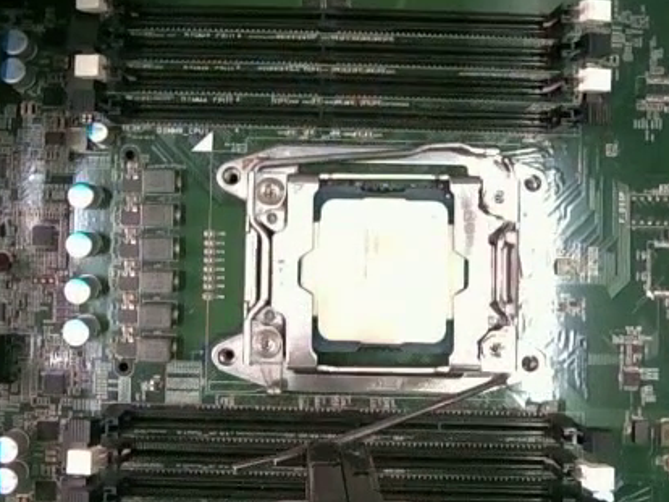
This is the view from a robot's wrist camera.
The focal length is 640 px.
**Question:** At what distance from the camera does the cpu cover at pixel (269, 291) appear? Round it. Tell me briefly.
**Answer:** 19 cm, roughly.

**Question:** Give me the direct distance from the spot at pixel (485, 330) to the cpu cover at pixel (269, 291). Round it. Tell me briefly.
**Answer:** 7 cm or so.

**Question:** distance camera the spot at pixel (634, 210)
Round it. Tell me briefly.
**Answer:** Somewhere near 21 cm.

